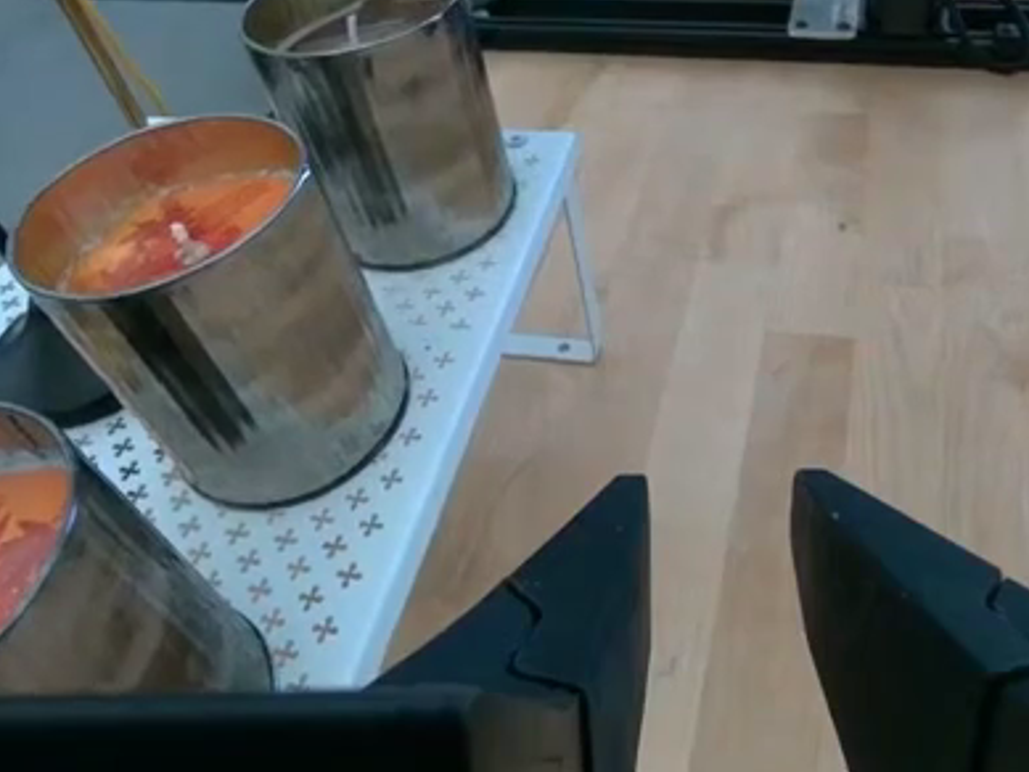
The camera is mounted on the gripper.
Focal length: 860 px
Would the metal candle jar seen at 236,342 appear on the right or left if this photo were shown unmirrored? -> left
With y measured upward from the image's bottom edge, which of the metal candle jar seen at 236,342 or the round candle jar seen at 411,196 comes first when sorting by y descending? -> the round candle jar
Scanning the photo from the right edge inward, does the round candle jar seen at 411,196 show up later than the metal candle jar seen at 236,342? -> no
